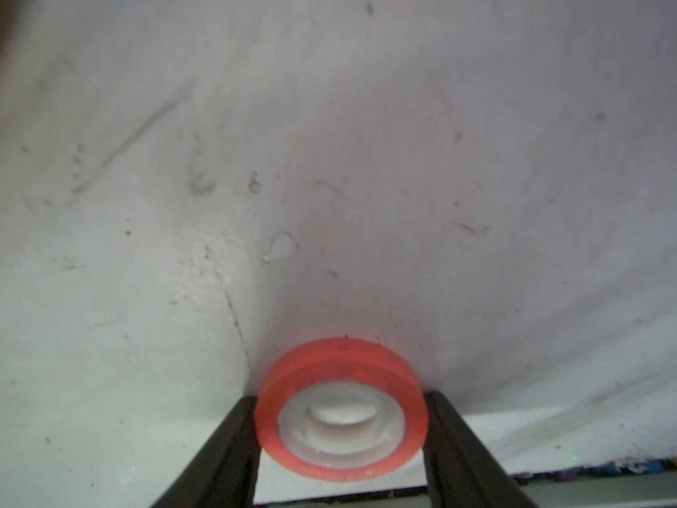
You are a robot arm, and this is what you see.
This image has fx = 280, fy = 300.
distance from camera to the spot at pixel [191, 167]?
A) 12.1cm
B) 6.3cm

B) 6.3cm

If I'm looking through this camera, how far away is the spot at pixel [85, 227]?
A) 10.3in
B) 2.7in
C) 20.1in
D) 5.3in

B) 2.7in

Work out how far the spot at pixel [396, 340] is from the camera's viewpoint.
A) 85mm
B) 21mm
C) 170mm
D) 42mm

A) 85mm

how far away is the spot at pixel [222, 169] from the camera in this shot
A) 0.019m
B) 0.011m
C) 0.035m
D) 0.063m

D) 0.063m

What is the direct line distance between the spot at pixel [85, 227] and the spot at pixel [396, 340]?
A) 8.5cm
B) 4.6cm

A) 8.5cm

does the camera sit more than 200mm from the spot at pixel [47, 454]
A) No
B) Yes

A) No

